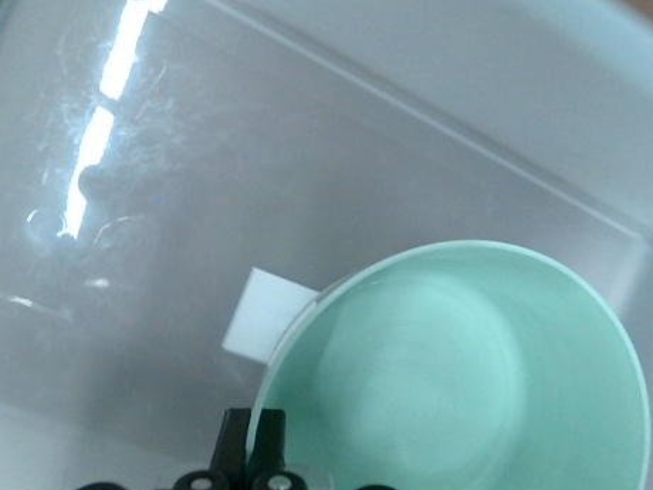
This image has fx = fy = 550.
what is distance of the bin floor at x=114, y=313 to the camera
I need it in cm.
21.8 centimetres.
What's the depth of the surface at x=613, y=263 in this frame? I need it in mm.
280 millimetres.
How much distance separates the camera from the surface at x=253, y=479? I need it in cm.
12.8 centimetres.
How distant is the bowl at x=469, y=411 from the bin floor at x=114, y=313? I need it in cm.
15.0 centimetres.
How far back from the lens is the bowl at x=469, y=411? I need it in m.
0.229 metres.
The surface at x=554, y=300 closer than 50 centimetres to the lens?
Yes.
